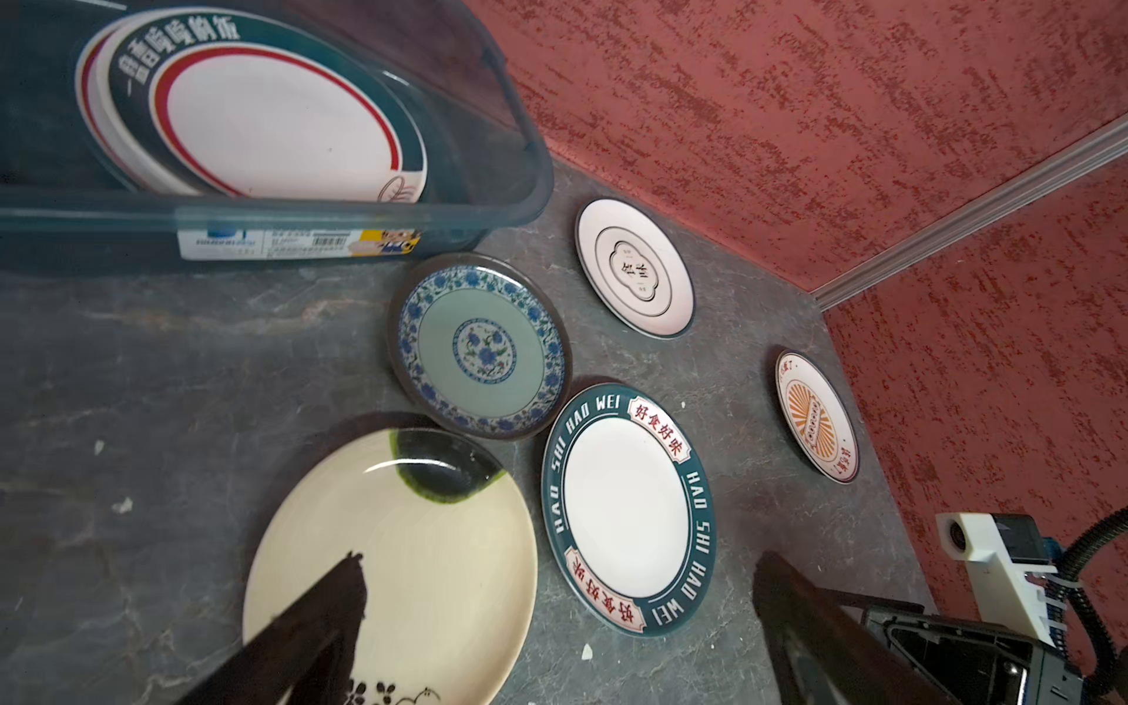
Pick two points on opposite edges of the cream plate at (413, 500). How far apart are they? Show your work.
Real size ≈ 15.2 cm
Opposite edges: (282, 504), (527, 627)
Size in pixels = sqrt((527 - 282)^2 + (627 - 504)^2) = 274 px
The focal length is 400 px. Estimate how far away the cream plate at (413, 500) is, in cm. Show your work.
Distance = focal length * real size / size in pixels = 400 * 15.2 / 274 = 22.2 cm
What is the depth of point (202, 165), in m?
0.242
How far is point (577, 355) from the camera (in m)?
0.377
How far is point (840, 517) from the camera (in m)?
0.511
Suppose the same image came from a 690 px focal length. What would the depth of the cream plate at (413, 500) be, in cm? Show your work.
Distance = focal length * real size / size in pixels = 690 * 15.2 / 274 = 38.3 cm
